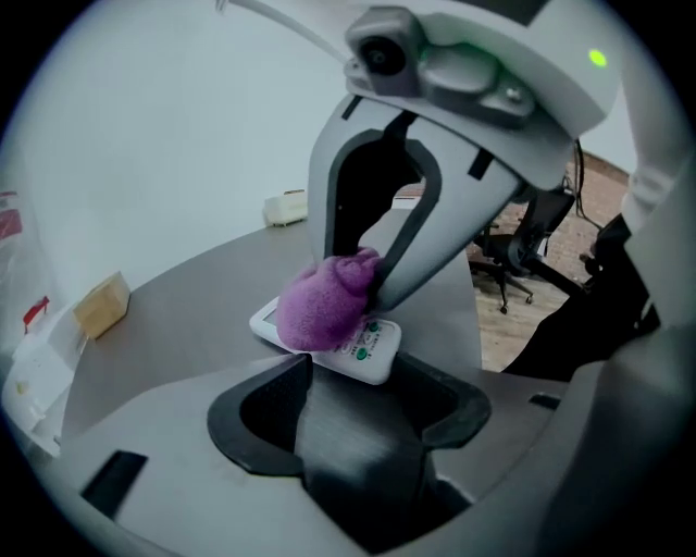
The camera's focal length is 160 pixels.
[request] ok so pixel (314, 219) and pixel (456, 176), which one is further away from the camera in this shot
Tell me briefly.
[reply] As for pixel (314, 219) and pixel (456, 176), the farther away is pixel (314, 219).
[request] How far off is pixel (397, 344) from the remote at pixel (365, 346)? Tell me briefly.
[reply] Pixel (397, 344) lies at a distance from the remote at pixel (365, 346) of about 0.8 in.
